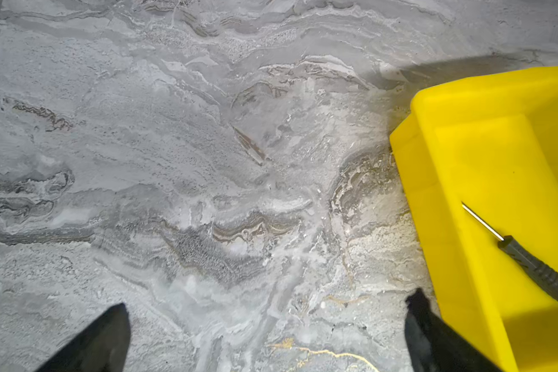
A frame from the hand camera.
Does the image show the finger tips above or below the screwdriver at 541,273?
below
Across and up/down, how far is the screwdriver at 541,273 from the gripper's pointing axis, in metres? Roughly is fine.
0.25 m to the right, then 0.11 m down
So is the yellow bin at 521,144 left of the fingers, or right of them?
right
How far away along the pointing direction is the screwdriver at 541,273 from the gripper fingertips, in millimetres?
approx. 129 mm
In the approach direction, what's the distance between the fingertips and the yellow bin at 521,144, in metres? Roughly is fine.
approx. 0.23 m
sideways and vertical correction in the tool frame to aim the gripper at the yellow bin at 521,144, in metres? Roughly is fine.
0.27 m to the right, then 0.03 m down
